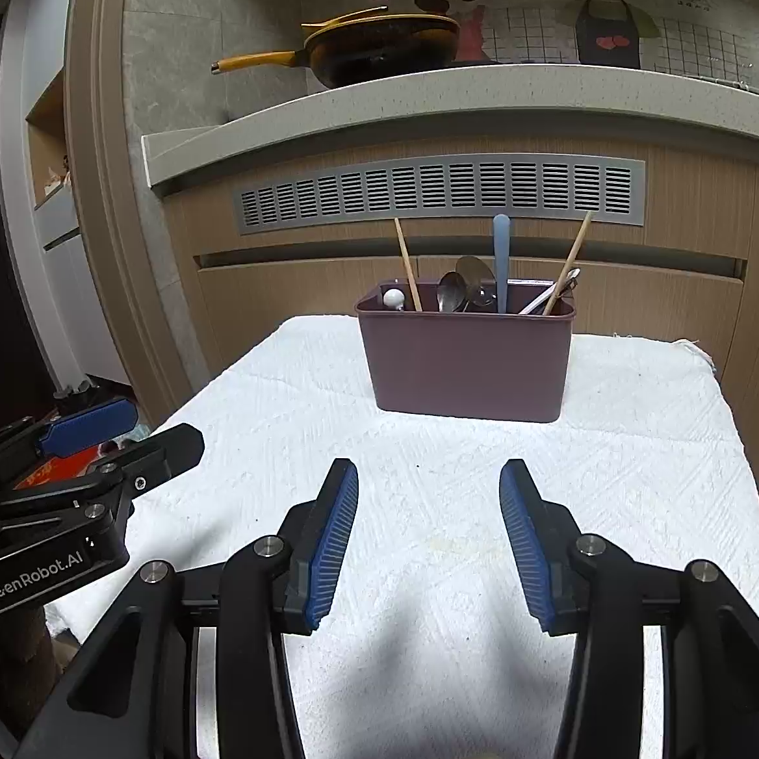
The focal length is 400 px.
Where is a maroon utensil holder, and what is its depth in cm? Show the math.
Location: (496, 366)
Endpoints: (363, 341), (567, 360)
Apparent size = sqrt((567 - 363)^2 + (360 - 341)^2) = 205 px
True size ≈ 17.7 cm
Distance from the camera = focal length * true size / apparent size = 400 * 17.7 / 205 = 34.5 cm
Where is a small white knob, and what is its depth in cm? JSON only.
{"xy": [392, 299], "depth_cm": 38.6}
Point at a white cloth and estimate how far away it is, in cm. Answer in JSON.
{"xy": [428, 665], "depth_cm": 17.5}
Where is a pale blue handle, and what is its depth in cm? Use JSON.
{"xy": [500, 225], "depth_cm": 31.2}
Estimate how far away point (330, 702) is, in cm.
15.4
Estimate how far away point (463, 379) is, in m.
0.347
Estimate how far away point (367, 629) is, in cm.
19.7
